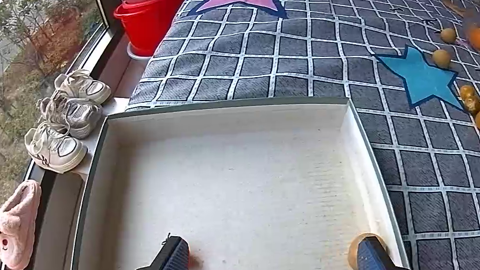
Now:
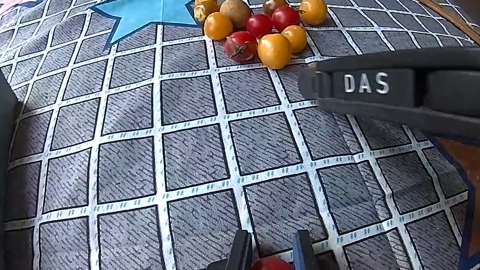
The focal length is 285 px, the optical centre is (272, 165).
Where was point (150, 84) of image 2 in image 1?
[459, 154]
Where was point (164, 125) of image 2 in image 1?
[475, 187]
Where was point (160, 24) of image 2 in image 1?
[441, 99]
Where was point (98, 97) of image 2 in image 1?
[427, 152]
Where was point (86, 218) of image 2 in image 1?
[449, 239]
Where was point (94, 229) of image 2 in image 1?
[454, 247]
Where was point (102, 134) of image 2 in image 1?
[445, 184]
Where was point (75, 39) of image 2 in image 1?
[372, 83]
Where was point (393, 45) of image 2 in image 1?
out of view
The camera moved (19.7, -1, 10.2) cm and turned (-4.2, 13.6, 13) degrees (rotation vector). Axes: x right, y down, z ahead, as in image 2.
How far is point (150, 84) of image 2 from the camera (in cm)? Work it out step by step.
Same point in image 1: (459, 154)
Lens distortion: too large to triangulate
Estimated depth ~ 17.0 cm
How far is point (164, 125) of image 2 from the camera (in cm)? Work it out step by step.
Same point in image 1: (475, 187)
Lens distortion: too large to triangulate
Estimated depth ~ 15.7 cm
